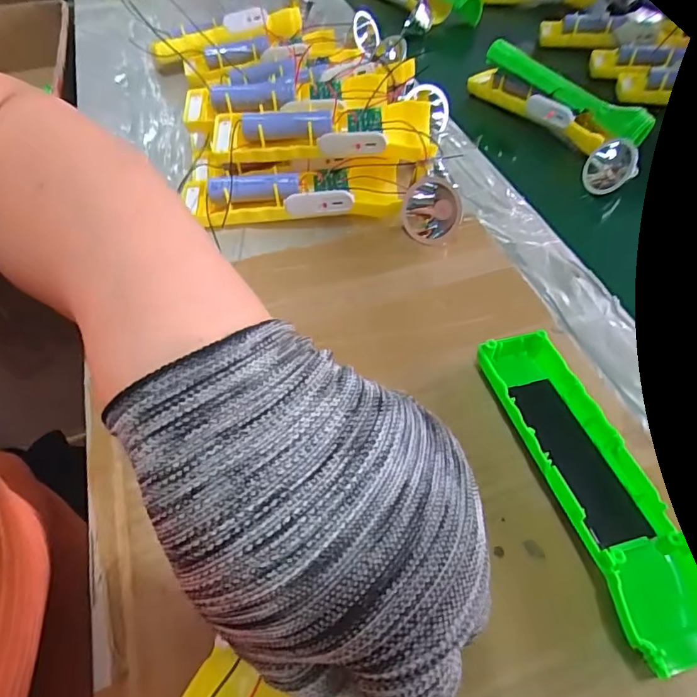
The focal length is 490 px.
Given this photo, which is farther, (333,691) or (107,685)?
(107,685)

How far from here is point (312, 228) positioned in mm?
366

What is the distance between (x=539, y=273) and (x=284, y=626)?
29.1 cm

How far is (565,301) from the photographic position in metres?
0.324

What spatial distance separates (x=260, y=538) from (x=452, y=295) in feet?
0.766

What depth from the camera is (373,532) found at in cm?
11.7

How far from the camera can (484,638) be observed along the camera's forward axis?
204mm

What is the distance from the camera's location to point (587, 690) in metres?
0.193

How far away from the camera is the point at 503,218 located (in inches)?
14.60

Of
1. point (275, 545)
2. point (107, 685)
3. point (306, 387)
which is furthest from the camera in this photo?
point (107, 685)

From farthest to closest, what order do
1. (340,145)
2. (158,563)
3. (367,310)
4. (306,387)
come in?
1. (340,145)
2. (367,310)
3. (158,563)
4. (306,387)

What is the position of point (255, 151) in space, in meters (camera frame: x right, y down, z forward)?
(-0.067, -0.142, 0.353)

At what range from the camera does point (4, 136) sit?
8.36 inches

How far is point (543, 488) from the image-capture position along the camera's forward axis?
0.244 meters

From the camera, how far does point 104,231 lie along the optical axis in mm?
174

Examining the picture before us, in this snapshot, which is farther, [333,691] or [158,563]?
[158,563]

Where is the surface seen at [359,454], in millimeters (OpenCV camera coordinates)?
(3, 28, 129)

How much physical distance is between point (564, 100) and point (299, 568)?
46.8 centimetres

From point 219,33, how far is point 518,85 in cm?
29.8

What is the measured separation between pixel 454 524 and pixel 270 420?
5.5cm

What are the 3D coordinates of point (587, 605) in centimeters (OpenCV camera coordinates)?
(10.3, 11.1, 21.2)

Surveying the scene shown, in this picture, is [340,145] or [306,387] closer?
[306,387]

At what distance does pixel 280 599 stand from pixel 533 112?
18.58 inches
